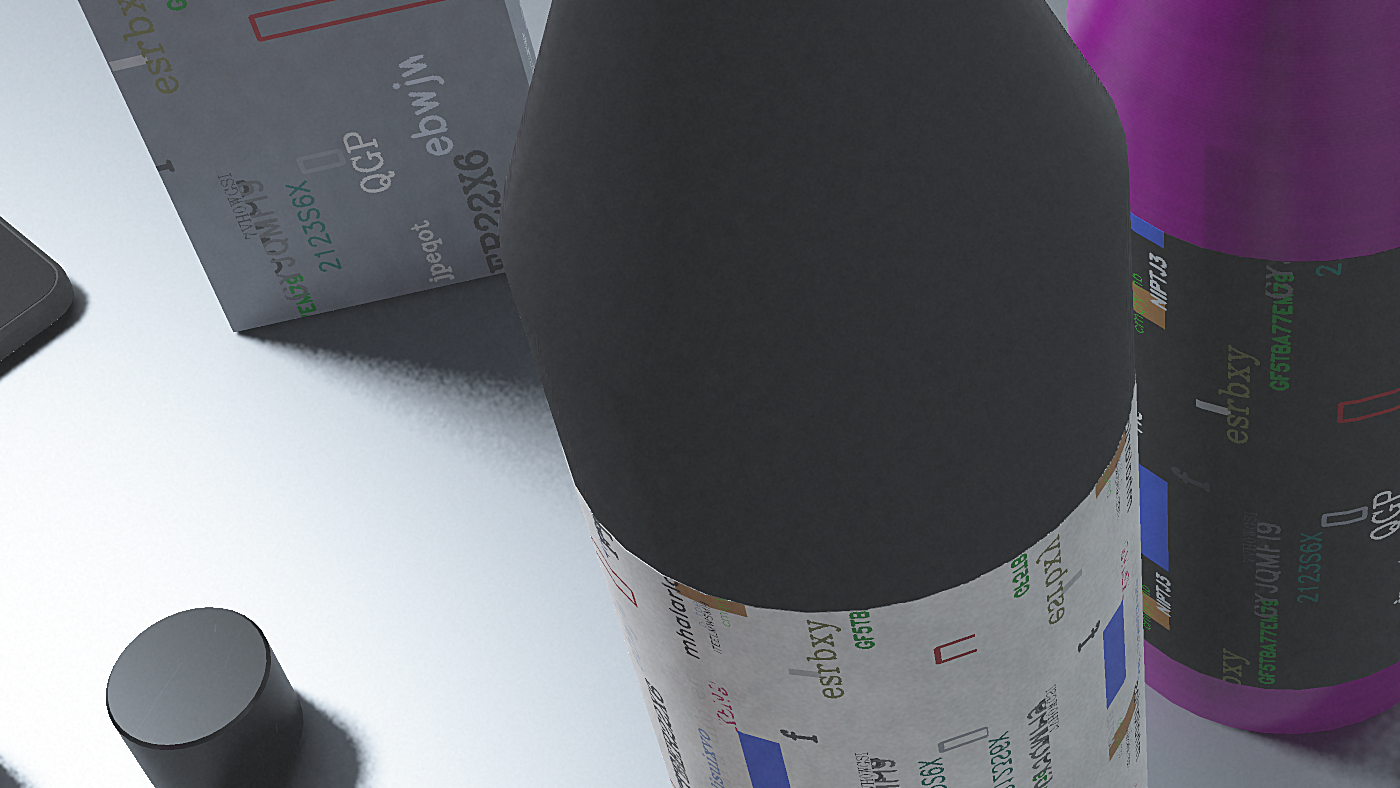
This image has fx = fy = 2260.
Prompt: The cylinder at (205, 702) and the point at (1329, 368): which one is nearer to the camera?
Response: The point at (1329, 368)

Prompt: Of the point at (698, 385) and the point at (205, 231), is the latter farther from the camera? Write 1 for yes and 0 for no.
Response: 1

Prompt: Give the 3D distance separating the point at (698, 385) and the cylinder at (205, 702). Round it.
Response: Roughly 22 cm

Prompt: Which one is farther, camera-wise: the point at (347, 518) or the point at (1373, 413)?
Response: The point at (347, 518)

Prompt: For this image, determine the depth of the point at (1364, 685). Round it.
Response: Roughly 41 cm

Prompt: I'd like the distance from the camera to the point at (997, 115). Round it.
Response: Roughly 24 cm

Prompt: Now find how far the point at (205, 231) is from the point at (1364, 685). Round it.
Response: Roughly 27 cm

